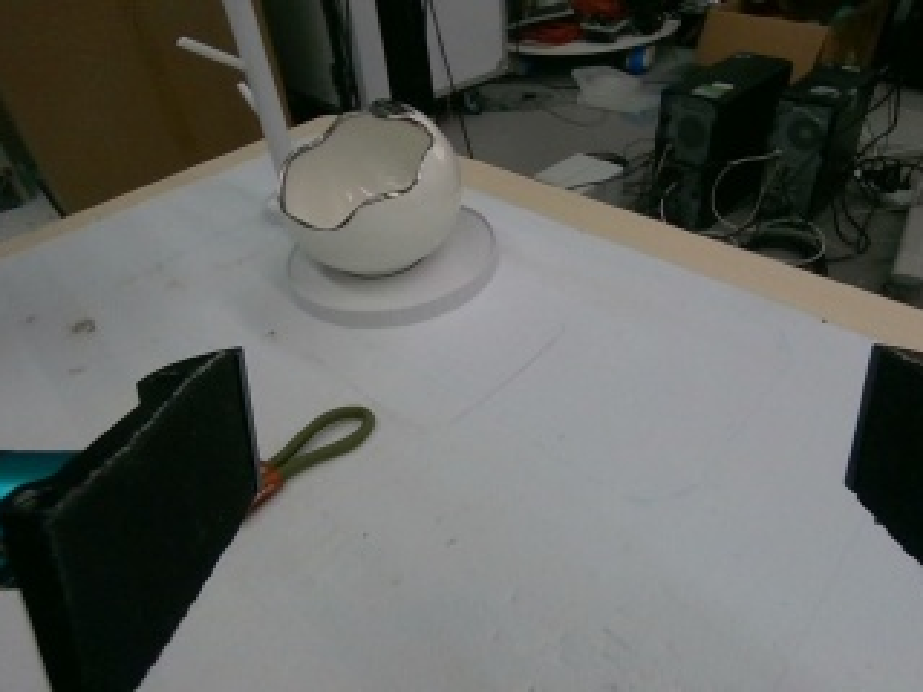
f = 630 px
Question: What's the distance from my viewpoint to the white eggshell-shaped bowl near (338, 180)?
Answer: The camera is 49.3 centimetres from the white eggshell-shaped bowl near (338, 180).

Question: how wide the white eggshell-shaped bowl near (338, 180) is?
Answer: About 12.7 centimetres.

